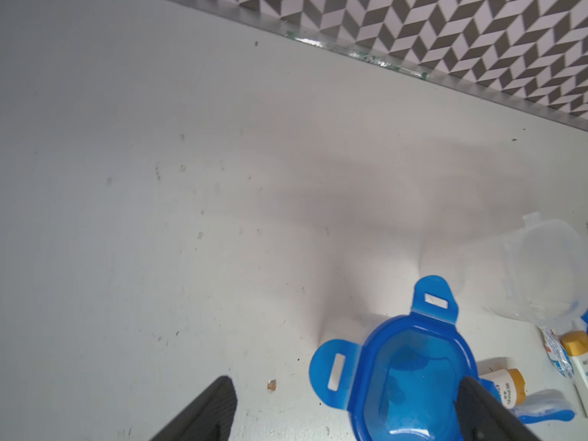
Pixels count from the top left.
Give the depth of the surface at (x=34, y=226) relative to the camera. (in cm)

27.5 centimetres

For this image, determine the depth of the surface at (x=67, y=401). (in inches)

9.9 inches

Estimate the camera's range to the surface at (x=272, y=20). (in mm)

354 millimetres

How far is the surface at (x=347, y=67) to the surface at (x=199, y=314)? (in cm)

33.9 centimetres

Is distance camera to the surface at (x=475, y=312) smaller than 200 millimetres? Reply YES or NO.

NO

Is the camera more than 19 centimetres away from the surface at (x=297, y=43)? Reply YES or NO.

YES

